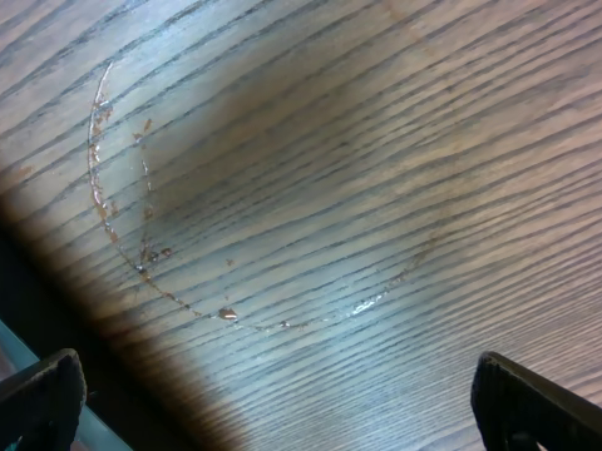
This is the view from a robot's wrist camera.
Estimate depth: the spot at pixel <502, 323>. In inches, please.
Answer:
Approximately 8.4 inches
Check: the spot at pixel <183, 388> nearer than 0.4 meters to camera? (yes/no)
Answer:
Yes
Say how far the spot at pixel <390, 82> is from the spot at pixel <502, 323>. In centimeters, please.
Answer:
Approximately 13.6 centimeters
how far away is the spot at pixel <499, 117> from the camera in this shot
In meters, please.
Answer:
Approximately 0.172 meters
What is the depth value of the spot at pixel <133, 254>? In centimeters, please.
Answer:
Approximately 17.3 centimeters
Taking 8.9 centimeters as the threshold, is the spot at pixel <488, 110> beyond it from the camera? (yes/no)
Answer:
Yes
